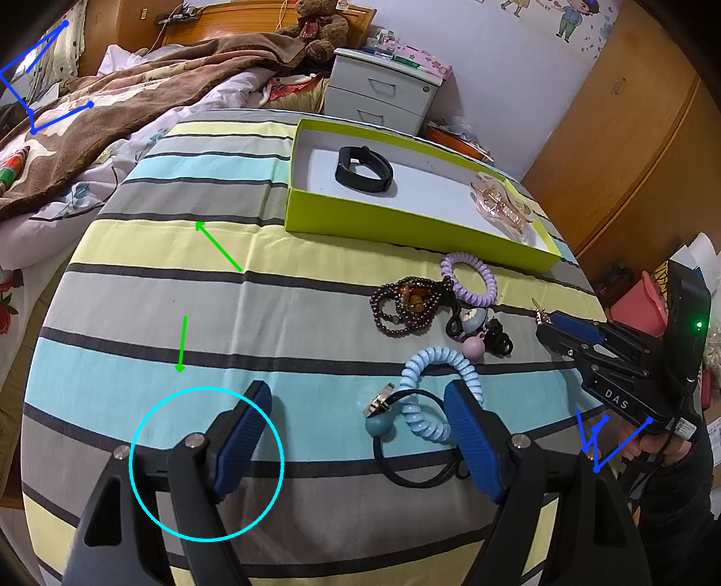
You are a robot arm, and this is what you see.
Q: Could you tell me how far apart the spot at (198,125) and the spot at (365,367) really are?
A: roughly 0.348 m
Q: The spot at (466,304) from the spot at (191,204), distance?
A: roughly 0.222 m
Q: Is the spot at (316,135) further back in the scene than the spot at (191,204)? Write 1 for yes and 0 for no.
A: 1
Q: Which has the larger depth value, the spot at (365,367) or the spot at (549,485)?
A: the spot at (365,367)
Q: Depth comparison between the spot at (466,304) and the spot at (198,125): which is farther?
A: the spot at (198,125)
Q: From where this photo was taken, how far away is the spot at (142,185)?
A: roughly 0.170 m
